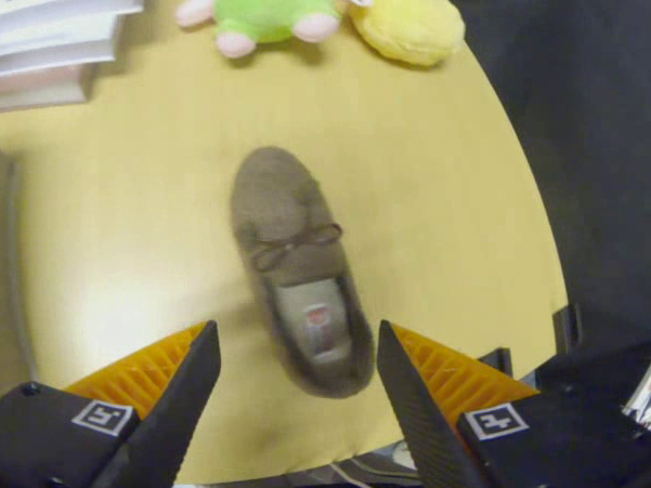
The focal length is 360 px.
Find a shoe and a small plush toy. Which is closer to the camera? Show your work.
Shoe: at (289, 234), depth ≈ 24.5 cm
Small plush toy: at (270, 1), depth ≈ 31.6 cm
Compare the depths: 24.5 < 31.6
Answer: shoe
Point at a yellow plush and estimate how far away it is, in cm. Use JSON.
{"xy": [409, 26], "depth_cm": 38.7}
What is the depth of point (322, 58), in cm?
43.2
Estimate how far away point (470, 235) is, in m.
0.383
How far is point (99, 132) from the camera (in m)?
0.296
